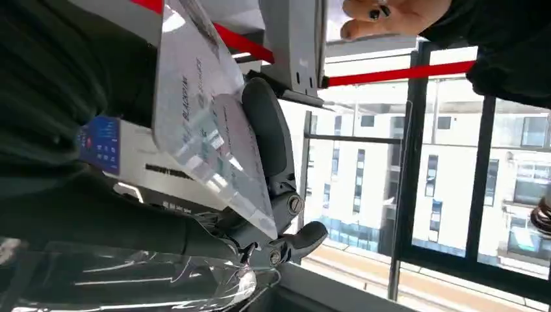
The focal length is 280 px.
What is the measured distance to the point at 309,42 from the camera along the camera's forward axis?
129.7 centimetres

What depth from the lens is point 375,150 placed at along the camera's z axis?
3.910 metres

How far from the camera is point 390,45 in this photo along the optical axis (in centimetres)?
330.8

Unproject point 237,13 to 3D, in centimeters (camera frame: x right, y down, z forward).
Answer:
(-40.3, -151.1, 291.9)

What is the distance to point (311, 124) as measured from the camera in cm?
454.8

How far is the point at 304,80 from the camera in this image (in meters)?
1.240

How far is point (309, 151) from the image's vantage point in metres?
4.539

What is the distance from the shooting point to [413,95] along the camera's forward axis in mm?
3284

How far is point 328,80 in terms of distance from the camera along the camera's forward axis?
155.2 centimetres

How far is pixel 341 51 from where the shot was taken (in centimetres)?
368.4

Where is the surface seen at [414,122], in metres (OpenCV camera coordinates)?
(1.610, -0.412, 3.247)

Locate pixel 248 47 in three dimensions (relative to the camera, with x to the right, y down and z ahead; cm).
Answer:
(-11.0, -44.2, 112.5)
